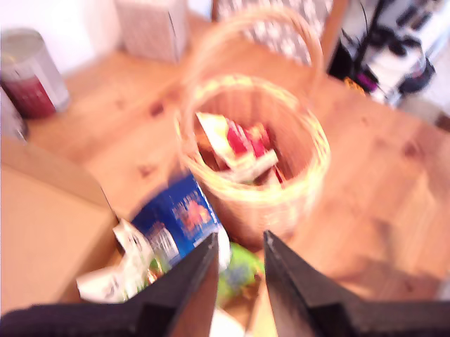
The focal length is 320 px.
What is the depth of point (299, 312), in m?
0.083
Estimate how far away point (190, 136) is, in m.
0.352
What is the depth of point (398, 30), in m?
1.369
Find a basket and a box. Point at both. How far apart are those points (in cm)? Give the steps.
Basket: at (247, 210), depth ≈ 36.4 cm
Box: at (153, 24), depth ≈ 61.1 cm
Gap in the image plane ≈ 36.6 cm
Depth gap = 61.1 − 36.4 = 24.7 cm
Straight-line distance = √(gap in the image plane² + depth gap²) = √(36.6² + 24.7²) = 44.2 cm
